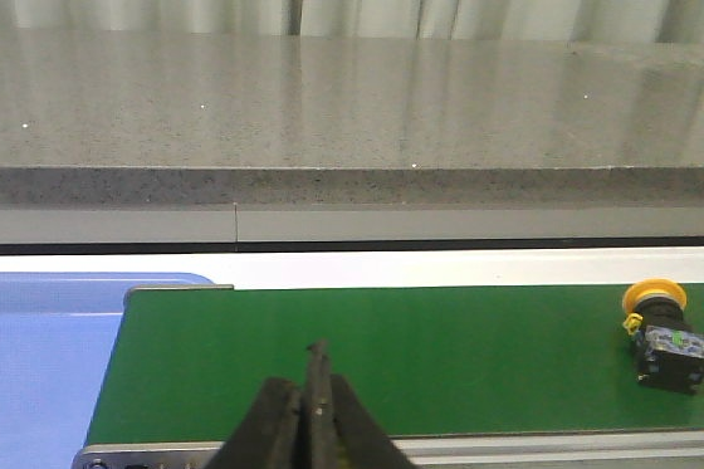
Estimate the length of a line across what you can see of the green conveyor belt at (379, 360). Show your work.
True size ≈ 33.3 cm
Edges: (108, 367), (629, 354)
Size in the image = √((629 − 108)² + (367 − 354)²) = 521 px
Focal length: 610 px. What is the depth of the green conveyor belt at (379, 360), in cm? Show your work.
Distance from the camera = focal length × true size / size in the image = 610 × 33.3 / 521 = 39.0 cm
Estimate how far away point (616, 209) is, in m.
0.645
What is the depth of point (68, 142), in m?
0.627
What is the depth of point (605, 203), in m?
0.636
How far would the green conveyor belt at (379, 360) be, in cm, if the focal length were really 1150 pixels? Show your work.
Distance from the camera = focal length × true size / size in the image = 1150 × 33.3 / 521 = 73.5 cm
